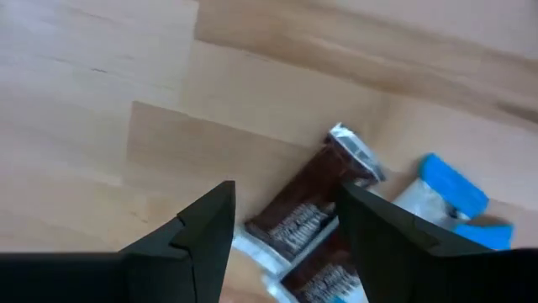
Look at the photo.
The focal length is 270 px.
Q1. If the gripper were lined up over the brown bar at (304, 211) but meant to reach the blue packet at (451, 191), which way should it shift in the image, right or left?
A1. right

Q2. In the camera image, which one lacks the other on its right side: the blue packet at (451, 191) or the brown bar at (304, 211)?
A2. the blue packet

